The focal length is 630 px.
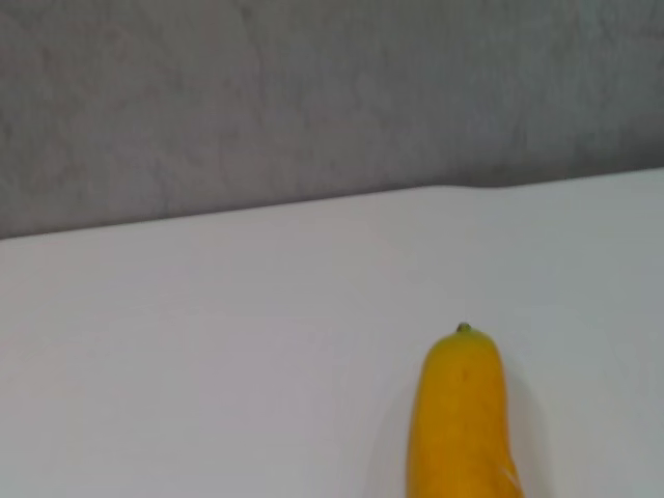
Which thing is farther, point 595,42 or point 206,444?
point 595,42

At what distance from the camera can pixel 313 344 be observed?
0.349 meters

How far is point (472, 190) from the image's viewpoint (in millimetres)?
501

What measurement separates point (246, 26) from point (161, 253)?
18.2 centimetres

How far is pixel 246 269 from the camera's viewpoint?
0.442 meters

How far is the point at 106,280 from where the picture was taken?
1.497 feet

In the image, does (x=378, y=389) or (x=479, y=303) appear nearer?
(x=378, y=389)

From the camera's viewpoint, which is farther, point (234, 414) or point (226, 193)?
point (226, 193)

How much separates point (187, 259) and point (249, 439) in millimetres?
207

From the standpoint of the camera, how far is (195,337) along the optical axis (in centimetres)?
37.3

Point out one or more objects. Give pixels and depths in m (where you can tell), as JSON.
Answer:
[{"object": "banana", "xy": [463, 424]}, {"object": "table", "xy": [208, 364], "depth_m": 0.347}]

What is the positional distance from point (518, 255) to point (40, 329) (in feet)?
1.012

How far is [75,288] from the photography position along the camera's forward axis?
45.4 centimetres

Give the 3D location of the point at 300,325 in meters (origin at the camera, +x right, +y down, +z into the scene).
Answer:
(-0.014, 0.043, 0.369)

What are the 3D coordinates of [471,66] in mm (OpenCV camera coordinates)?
(111, -141, 483)

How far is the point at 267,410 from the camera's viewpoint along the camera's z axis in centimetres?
30.6

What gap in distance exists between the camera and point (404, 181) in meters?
0.527

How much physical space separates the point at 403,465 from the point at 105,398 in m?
0.162
